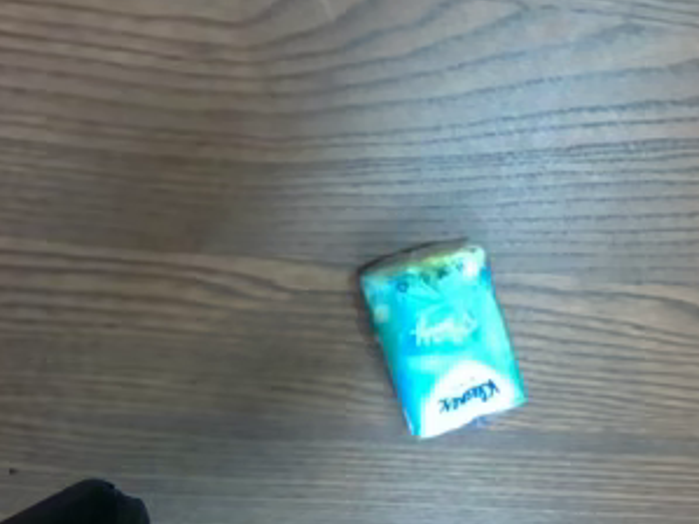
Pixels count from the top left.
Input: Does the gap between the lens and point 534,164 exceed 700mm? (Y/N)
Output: N
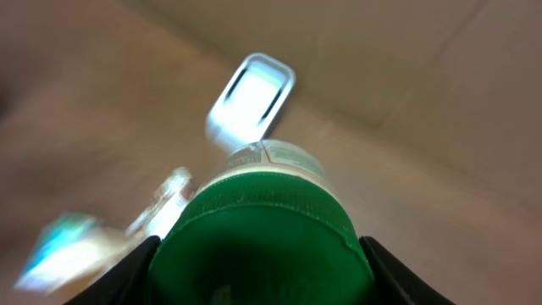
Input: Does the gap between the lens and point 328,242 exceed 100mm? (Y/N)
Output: N
